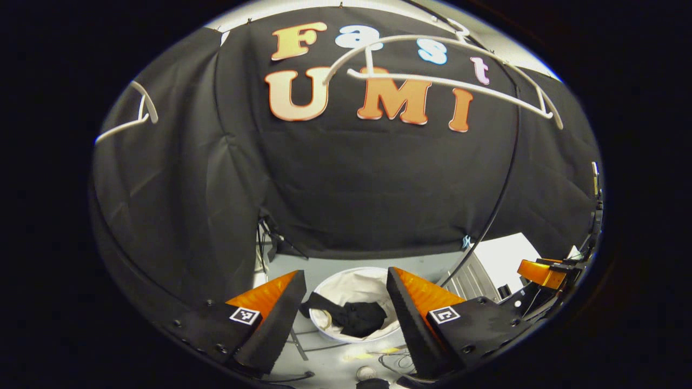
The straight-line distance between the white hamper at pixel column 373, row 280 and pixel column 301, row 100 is 0.965 m.
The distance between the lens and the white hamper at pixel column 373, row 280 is 0.661 m.
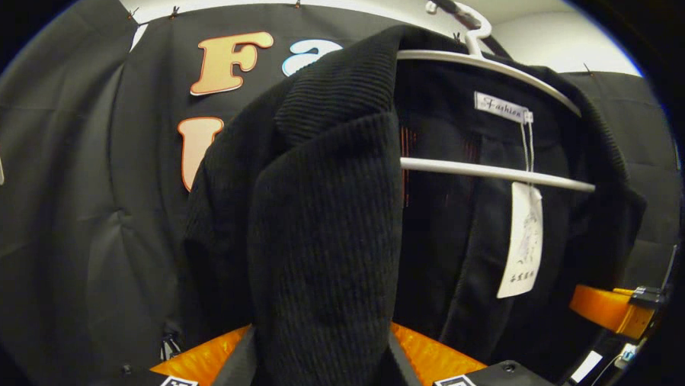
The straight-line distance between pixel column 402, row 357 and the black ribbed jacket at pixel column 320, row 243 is 0.073 m.
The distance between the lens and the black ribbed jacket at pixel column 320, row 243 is 0.095 m.
